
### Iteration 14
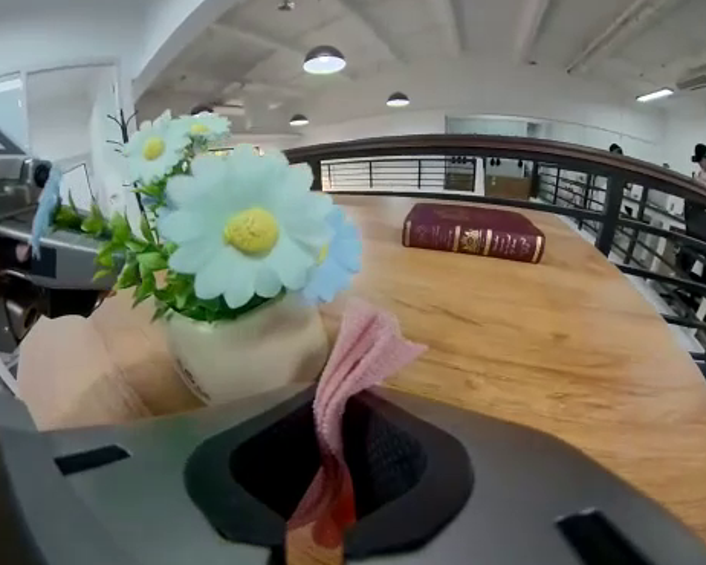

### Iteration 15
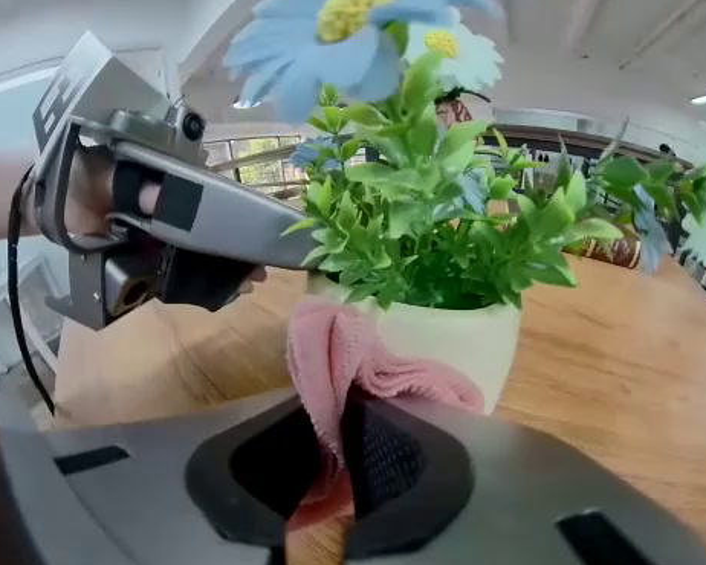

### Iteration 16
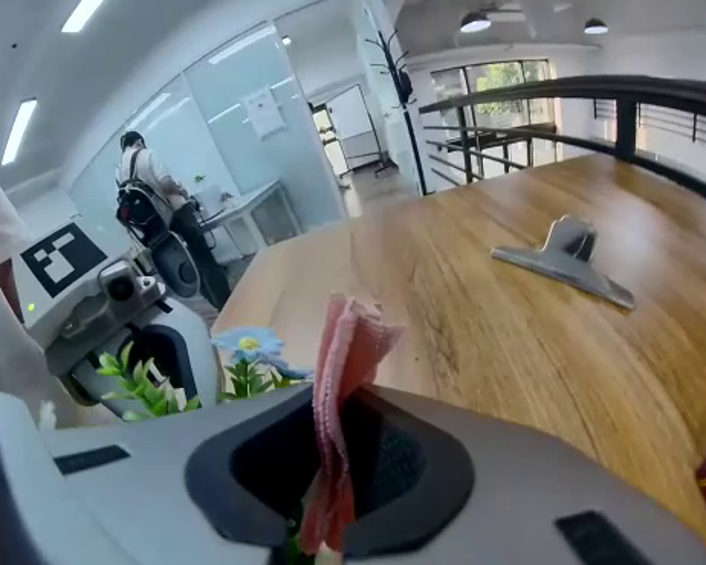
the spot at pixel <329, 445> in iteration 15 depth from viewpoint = 92 millimetres
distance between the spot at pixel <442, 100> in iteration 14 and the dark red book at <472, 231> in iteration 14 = 6130 millimetres
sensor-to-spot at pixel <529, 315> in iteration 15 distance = 184 millimetres
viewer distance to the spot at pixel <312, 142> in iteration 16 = 2136 millimetres
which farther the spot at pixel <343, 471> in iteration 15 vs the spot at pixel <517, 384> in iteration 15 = the spot at pixel <517, 384> in iteration 15
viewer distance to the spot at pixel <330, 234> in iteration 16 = 526 millimetres
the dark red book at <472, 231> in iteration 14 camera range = 326 millimetres
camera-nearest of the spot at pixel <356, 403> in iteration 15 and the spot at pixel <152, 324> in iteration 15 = the spot at pixel <356, 403> in iteration 15
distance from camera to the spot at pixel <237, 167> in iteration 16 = 2236 millimetres
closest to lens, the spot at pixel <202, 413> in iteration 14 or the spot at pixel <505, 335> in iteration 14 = the spot at pixel <202, 413> in iteration 14
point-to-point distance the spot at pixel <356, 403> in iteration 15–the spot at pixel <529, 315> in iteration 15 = 186 millimetres
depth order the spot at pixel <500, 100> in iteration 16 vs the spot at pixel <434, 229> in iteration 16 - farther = the spot at pixel <500, 100> in iteration 16
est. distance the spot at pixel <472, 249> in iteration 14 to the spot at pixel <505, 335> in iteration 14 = 180 millimetres
